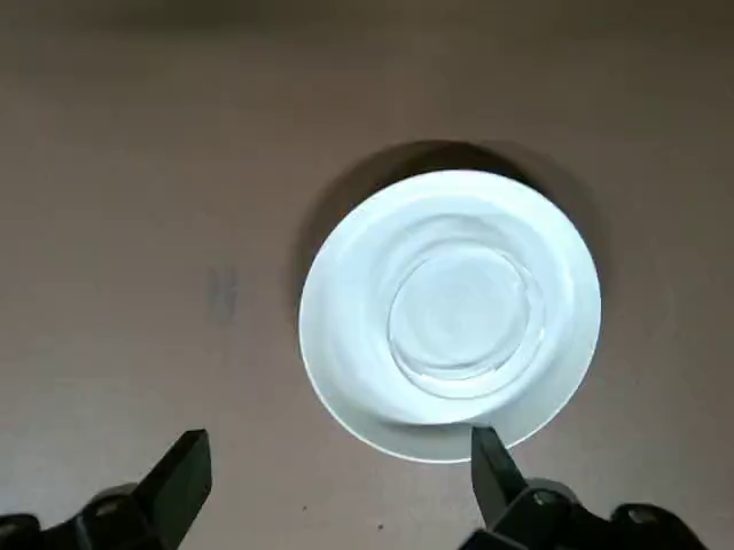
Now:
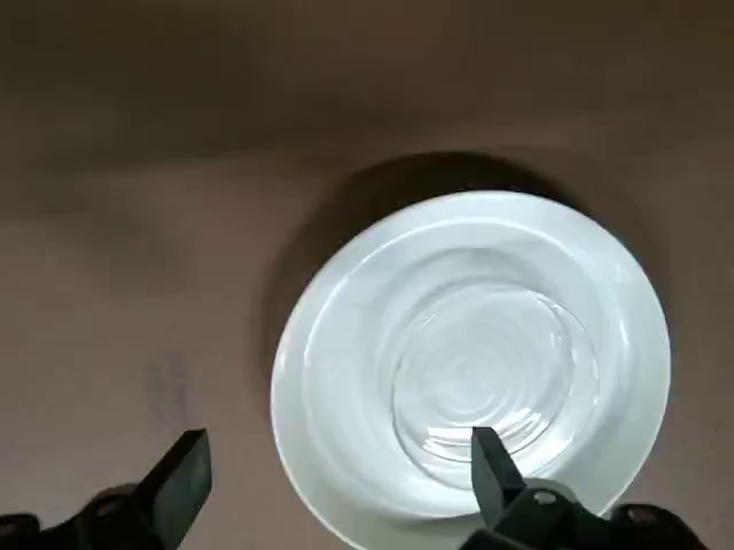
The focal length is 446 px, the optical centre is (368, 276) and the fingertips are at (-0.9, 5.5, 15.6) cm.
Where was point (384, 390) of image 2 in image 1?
[383, 317]
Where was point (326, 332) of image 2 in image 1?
[344, 267]
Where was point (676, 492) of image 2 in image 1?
[597, 415]
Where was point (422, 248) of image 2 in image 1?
[420, 211]
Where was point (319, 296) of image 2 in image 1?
[341, 240]
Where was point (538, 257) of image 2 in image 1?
[508, 226]
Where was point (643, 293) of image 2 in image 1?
[584, 260]
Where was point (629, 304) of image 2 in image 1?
[574, 268]
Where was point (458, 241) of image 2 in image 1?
[447, 208]
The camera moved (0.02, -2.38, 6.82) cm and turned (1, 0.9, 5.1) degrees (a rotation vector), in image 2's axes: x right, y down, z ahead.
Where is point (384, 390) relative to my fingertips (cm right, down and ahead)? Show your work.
Match in image 1: (383, 317)
Lens distortion: small
Corrected for the turn = (383, 317) rotated by (-1, -0.9, -5.1) degrees = (380, 324)
Disparity in y = 324 - 390 = -66 px
Pixels from centre = 324 - 276 = 48 px
Depth = (focal length * move down - pixels from centre * move ahead) / disparity = (446 * (-2.38) - 48 * 6.82) / (-66) = (-1061.48 - 327.36) / (-66) = -1388.84 / (-66) = 21.0 cm
Right of the camera = (x - centre x) * depth / focal length = (384 - 368) * 21.0 / 446 = 0.8 cm
Down from the camera = (y - centre y) * depth / focal length = (390 - 276) * 21.0 / 446 = 5.4 cm
Offset = (right, down, depth) - fingertips = (0.8, 5.4, 21.0) - (-0.9, 5.5, 15.6) = (1.7, -0.1, 5.4) cm
Would the fingertips close on that exact spot? no
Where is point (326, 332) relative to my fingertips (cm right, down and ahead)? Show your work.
Match in image 1: (344, 267)
Lens distortion: small
Corrected for the turn = (344, 267) rotated by (-1, -0.9, -5.1) degrees = (337, 277)
Disparity in y = 277 - 332 = -55 px
Pixels from centre = 277 - 276 = 1 px
Depth = (focal length * move down - pixels from centre * move ahead) / disparity = (446 * (-2.38) - 1 * 6.82) / (-55) = (-1061.48 - 6.82) / (-55) = -1068.3 / (-55) = 19.4 cm
Right of the camera = (x - centre x) * depth / focal length = (326 - 368) * 19.4 / 446 = -1.8 cm
Down from the camera = (y - centre y) * depth / focal length = (332 - 276) * 19.4 / 446 = 2.4 cm
Offset = (right, down, depth) - fingertips = (-1.8, 2.4, 19.4) - (-0.9, 5.5, 15.6) = (-0.9, -3.1, 3.8) cm
Would the fingertips close on that exact spot? no
